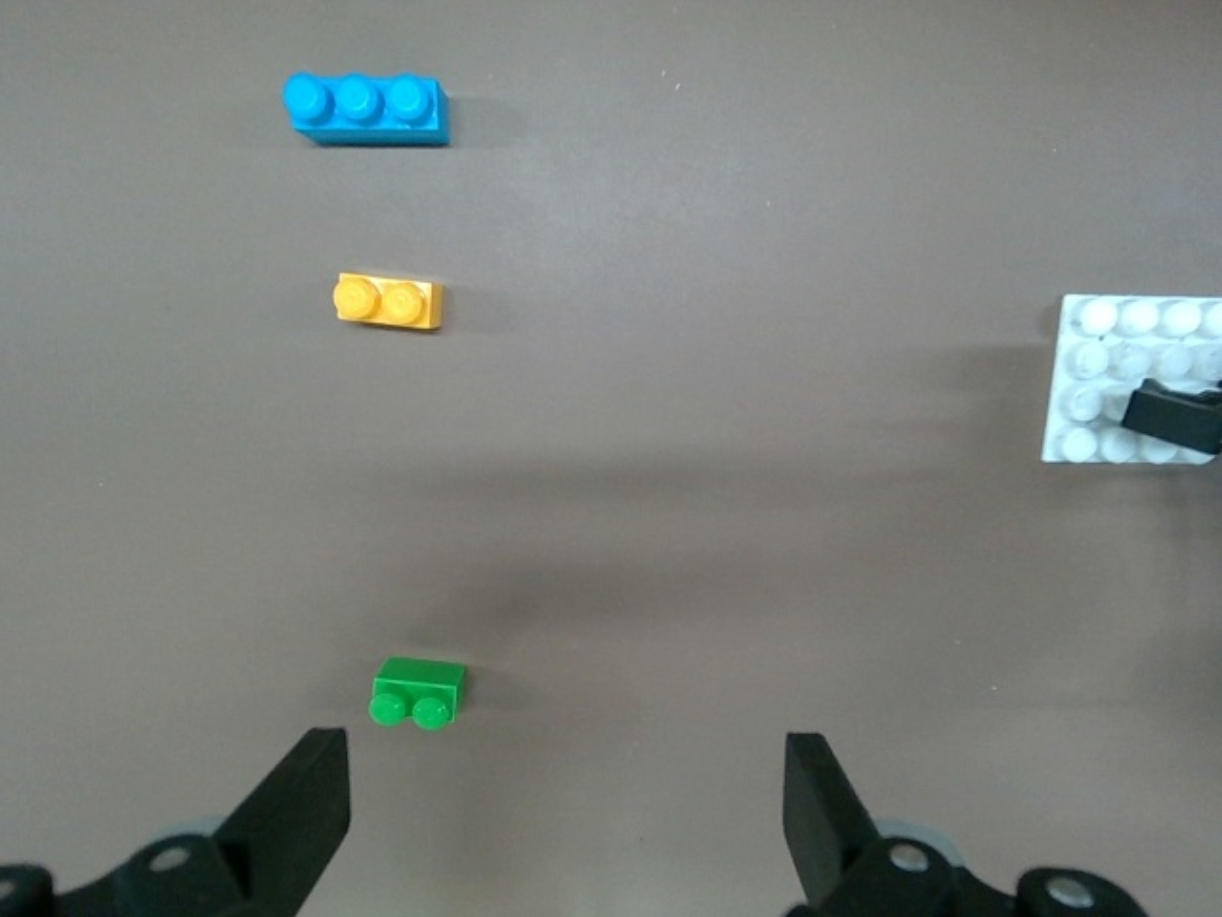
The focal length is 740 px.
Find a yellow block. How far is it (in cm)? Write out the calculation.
Position in the image: (375, 300)
Edges: (333, 295), (441, 307)
Apparent size = sqrt((441 - 333)**2 + (307 - 295)**2) = 109 px
Real size ~ 7.0 cm
Depth = focal length * real size / apparent size = 740 * 7.0 / 109 = 47.5 cm
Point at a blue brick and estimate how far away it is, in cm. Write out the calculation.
Position in the image: (354, 109)
Edges: (287, 108), (447, 108)
Apparent size = 447 - 287 = 160 px
Real size ~ 9.8 cm
Depth = focal length * real size / apparent size = 740 * 9.8 / 160 = 45.3 cm
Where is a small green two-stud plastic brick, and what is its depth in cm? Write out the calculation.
Position in the image: (422, 688)
Edges: (373, 689), (460, 698)
Apparent size = sqrt((460 - 373)**2 + (698 - 689)**2) = 87 px
Real size ~ 6.6 cm
Depth = focal length * real size / apparent size = 740 * 6.6 / 87 = 56.1 cm
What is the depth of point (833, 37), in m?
0.507
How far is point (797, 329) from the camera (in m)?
0.547
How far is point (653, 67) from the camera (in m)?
0.507
